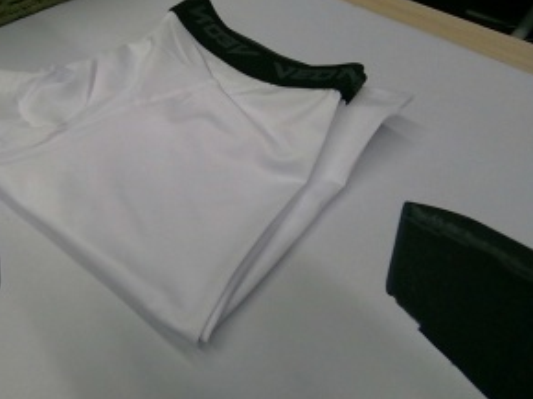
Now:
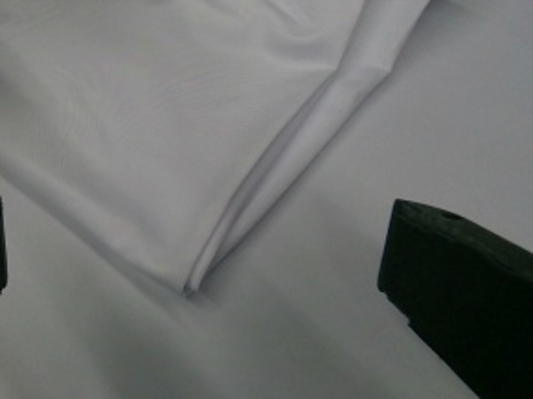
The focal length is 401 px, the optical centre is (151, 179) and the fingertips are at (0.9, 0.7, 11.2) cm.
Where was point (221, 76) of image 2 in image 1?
[224, 182]
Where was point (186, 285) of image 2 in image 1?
[199, 339]
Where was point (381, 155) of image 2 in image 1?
[338, 248]
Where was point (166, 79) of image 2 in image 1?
[183, 183]
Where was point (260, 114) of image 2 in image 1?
[252, 214]
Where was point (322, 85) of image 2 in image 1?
[296, 194]
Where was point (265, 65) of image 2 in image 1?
[256, 176]
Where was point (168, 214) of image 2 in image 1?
[187, 286]
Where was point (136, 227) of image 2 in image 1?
[165, 295]
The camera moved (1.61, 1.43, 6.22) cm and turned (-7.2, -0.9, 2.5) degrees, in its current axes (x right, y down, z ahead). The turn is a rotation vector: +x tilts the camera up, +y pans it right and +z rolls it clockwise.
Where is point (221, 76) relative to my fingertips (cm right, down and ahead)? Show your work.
Match in image 1: (224, 182)
Lens distortion: small
With the camera's turn undone = (224, 182) rotated by (7.2, 0.9, -2.5) degrees = (230, 128)
Parallax in y = 128 - 76 = 52 px
Pixels from centre = 128 - 179 = -51 px
Depth = (focal length * move down - pixels from centre * move ahead) / parallax = (401 * 1.43 - (-51) * 6.22) / 52 = (573.43 - (-317.22)) / 52 = 890.65 / 52 = 17.1 cm
Right of the camera = (x - centre x) * depth / focal length = (221 - 151) * 17.1 / 401 = 3.0 cm
Down from the camera = (y - centre y) * depth / focal length = (76 - 179) * 17.1 / 401 = -4.4 cm
From the fingertips = (right, down, depth) - fingertips = (3.0, -4.4, 17.1) - (0.9, 0.7, 11.2) = (2.1, -5.1, 5.9) cm
Would the fingertips close on that exact spot? no
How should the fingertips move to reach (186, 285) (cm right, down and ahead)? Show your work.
Match in image 1: (199, 339)
Lens distortion: small
With the camera's turn undone = (199, 339) rotated by (7.2, 0.9, -2.5) degrees = (209, 281)
Parallax in x = 209 - 186 = 23 px
Pixels from centre = 209 - 151 = 58 px
Depth = (focal length * move right - pixels from centre * move ahead) / parallax = (401 * 1.61 - 58 * 6.22) / 23 = (645.61 - 360.76) / 23 = 284.85 / 23 = 12.4 cm
Right of the camera = (x - centre x) * depth / focal length = (186 - 151) * 12.4 / 401 = 1.1 cm
Down from the camera = (y - centre y) * depth / focal length = (285 - 179) * 12.4 / 401 = 3.3 cm
From the fingertips = (right, down, depth) - fingertips = (1.1, 3.3, 12.4) - (0.9, 0.7, 11.2) = (0.2, 2.6, 1.2) cm
Would the fingertips close on that exact spot? no
